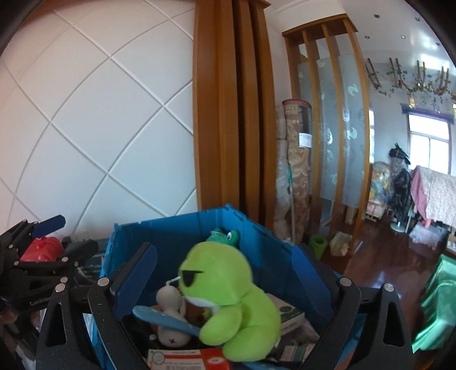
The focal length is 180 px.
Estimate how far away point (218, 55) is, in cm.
69.2
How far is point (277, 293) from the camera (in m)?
0.372
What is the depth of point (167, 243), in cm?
55.8
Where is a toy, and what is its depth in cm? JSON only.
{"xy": [217, 235], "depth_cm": 53.8}
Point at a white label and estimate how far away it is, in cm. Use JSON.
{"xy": [304, 138], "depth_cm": 103.9}
